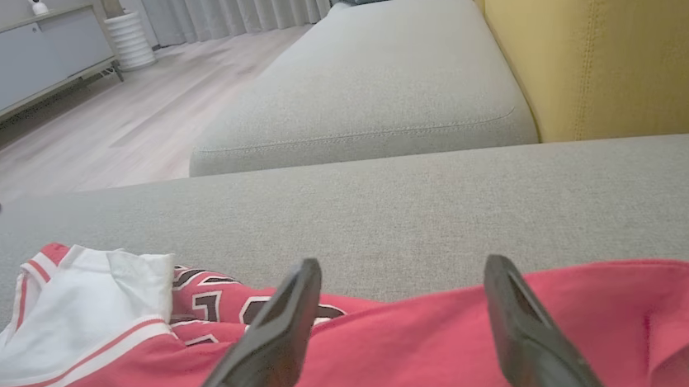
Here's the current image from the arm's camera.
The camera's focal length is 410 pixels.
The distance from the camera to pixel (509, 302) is 83 mm.
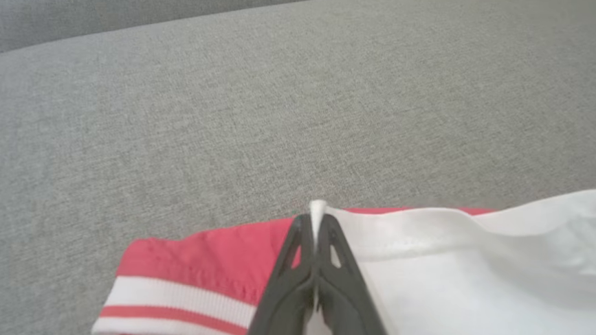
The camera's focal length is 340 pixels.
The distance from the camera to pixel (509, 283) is 105 mm.
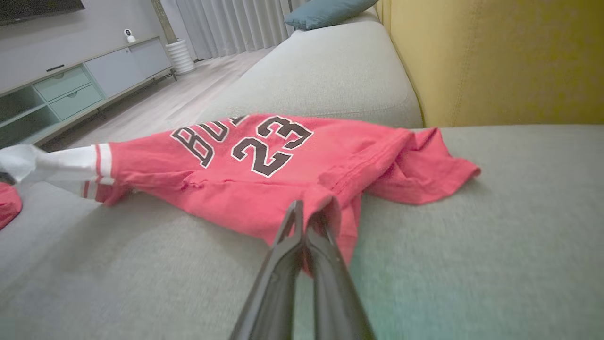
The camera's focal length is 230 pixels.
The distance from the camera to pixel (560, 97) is 317 mm.
